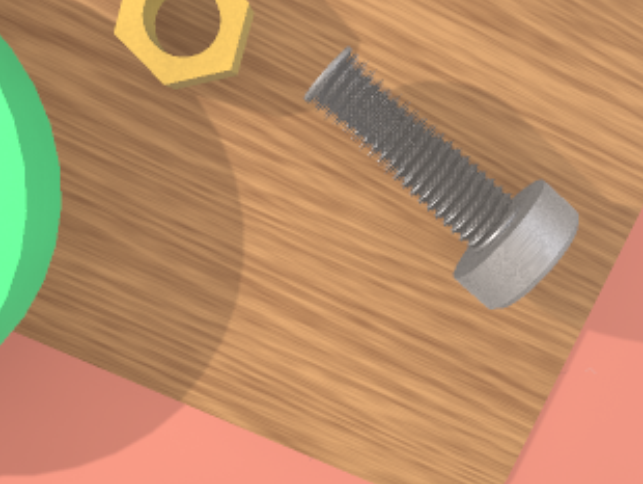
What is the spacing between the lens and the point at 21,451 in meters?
0.225

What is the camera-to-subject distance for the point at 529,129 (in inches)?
8.46

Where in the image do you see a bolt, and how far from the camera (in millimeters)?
(455, 187), 196 millimeters

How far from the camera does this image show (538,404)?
0.725 ft

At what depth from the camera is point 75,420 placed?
0.735ft

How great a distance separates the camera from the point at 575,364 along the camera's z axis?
221 millimetres

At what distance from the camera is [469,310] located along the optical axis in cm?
21.9

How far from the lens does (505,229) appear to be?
0.638ft

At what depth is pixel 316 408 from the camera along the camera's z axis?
222 mm
